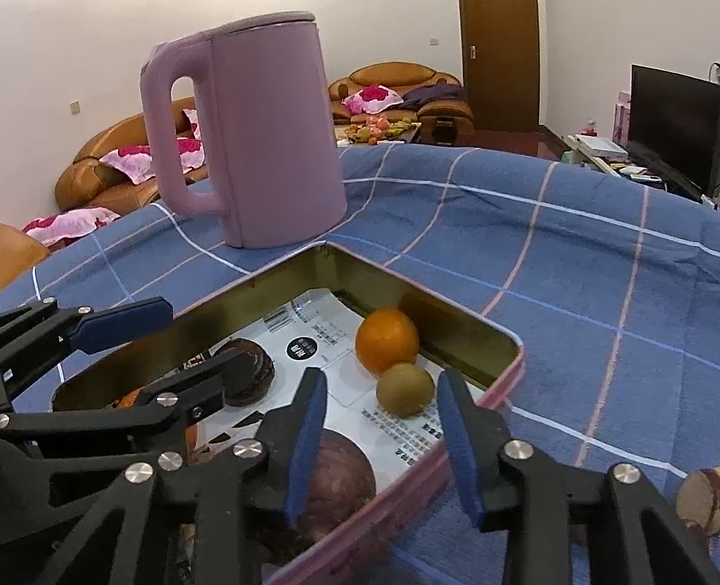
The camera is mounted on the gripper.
The nearer to the camera, of the point at (434,495) and the point at (370,330), is the point at (434,495).
Looking through the camera, the point at (545,71) is about 3243 mm away.
From the lens, the point at (579,419) is about 159 mm away.
Comparing the point at (124,218) with the point at (320,582), the nearer to the camera is the point at (320,582).
Measured in 3D, the distance from the point at (579,419) to the point at (545,71) is 4440 mm.
